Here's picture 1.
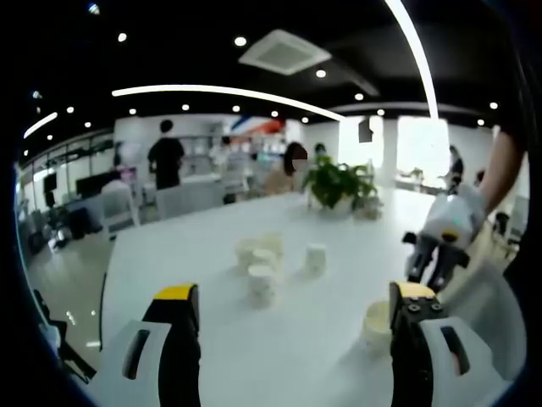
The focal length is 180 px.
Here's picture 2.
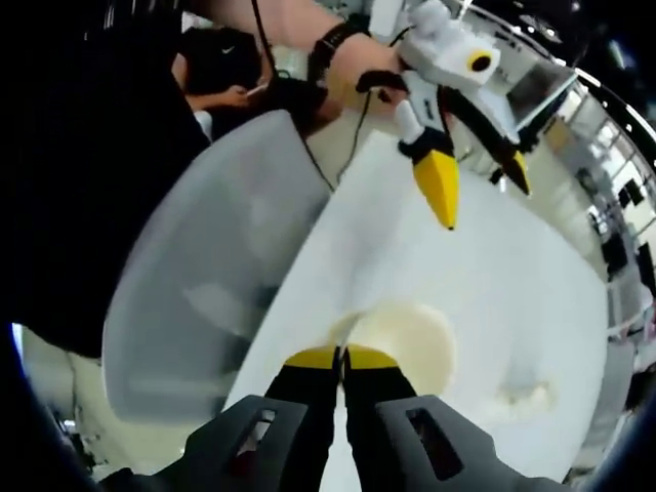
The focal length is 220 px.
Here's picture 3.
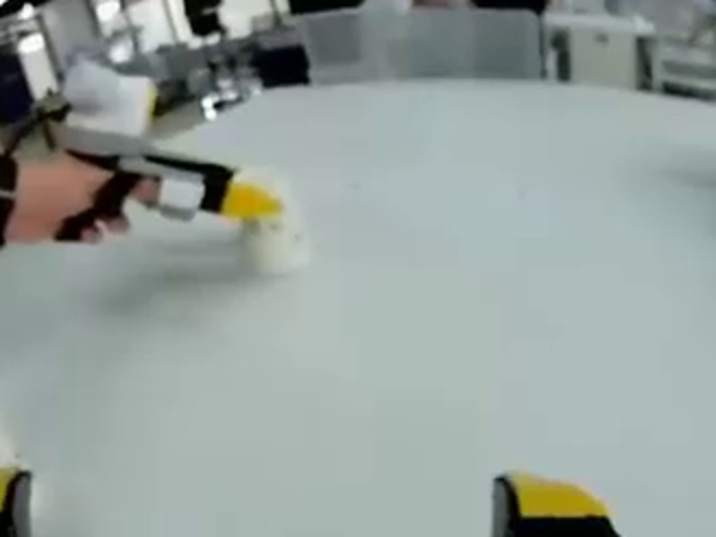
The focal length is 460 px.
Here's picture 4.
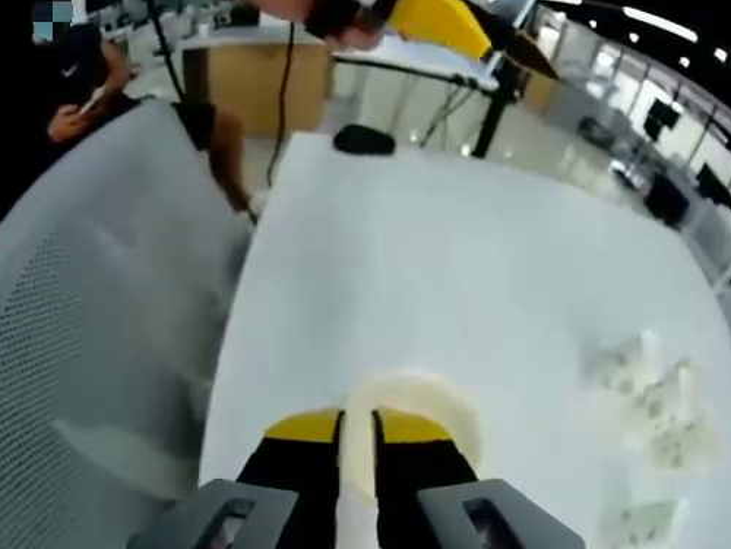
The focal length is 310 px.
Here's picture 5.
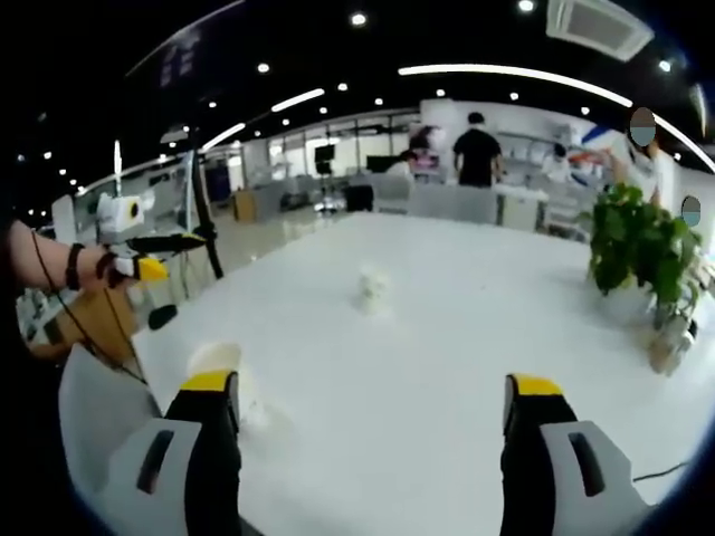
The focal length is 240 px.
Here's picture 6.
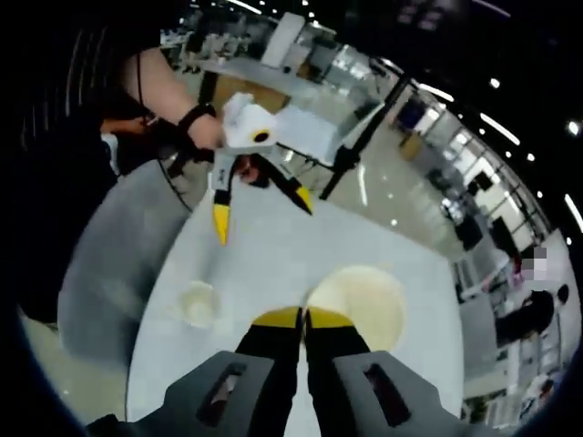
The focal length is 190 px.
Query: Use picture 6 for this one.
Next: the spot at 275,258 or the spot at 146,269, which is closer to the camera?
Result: The spot at 146,269 is closest.
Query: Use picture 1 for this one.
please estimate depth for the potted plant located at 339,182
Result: That's 2.7 ft.
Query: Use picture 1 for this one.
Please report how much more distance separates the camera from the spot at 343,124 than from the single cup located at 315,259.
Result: Looks like 17.6 ft.
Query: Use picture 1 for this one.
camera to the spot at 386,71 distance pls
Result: Estimated at 7.9 ft.
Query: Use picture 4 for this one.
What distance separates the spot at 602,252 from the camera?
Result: Estimated at 1.4 ft.
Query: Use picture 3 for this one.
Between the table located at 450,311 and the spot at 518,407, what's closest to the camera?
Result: The spot at 518,407 is closer.
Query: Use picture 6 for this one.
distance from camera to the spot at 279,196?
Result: I'd estimate 2.0 ft.
